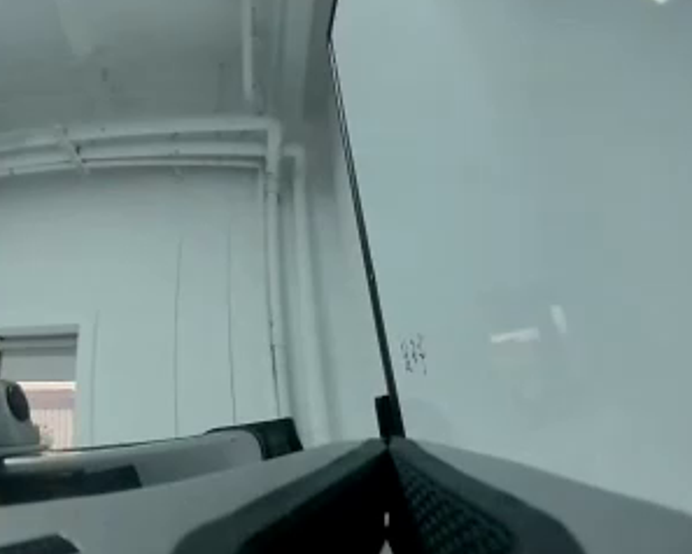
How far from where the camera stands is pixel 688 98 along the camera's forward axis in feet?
0.200

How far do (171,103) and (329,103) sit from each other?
49.04 inches

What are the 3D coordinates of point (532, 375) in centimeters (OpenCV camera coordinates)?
(7.9, 4.3, 13.5)

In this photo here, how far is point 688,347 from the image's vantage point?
0.069 metres

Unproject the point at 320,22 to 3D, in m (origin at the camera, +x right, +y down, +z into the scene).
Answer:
(-0.207, -1.700, 2.046)

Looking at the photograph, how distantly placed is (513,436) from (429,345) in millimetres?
92

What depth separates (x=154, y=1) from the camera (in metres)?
1.789

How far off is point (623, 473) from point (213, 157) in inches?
96.37

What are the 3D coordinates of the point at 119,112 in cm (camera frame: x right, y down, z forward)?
(-183.0, -128.4, 244.7)

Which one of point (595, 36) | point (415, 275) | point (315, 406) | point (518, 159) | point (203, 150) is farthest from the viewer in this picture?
point (203, 150)

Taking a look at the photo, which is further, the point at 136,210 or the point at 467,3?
the point at 136,210

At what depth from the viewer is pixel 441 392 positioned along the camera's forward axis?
0.717ft

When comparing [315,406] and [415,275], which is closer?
[415,275]

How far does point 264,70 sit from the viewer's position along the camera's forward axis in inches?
91.39

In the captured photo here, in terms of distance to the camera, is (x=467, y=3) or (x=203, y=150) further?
(x=203, y=150)

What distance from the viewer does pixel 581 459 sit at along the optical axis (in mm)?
108

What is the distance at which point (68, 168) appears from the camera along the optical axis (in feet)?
6.668

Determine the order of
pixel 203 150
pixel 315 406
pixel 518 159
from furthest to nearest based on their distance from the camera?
pixel 203 150
pixel 315 406
pixel 518 159

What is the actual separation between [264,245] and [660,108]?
86.03 inches

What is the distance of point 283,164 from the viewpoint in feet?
7.978

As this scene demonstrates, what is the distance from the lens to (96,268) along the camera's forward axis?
1.965 m

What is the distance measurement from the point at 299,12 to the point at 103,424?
101.08 inches

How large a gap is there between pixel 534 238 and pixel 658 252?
0.177 feet
